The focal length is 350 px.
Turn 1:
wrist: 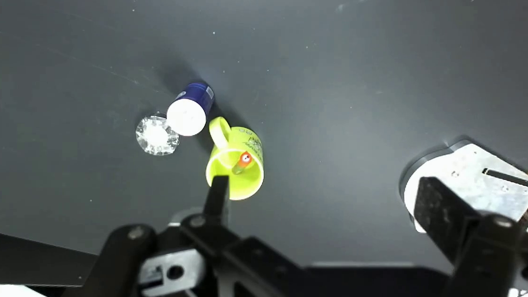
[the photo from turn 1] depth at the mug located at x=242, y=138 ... 54.6 centimetres.
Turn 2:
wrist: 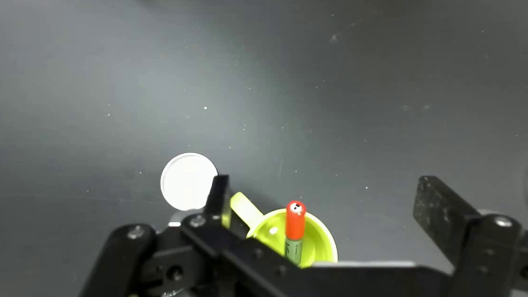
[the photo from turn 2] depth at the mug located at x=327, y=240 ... 31.5 centimetres.
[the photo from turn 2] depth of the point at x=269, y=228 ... 33.1 centimetres.
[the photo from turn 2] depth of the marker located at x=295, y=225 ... 29.8 centimetres.
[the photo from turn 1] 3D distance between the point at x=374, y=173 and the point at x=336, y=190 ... 7.5 centimetres.
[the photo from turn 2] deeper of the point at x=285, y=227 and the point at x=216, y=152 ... The point at x=216, y=152.
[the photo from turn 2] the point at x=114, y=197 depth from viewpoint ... 41.1 centimetres.
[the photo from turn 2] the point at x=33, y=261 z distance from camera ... 39.5 centimetres.
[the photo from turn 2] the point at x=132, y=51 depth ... 44.9 centimetres.
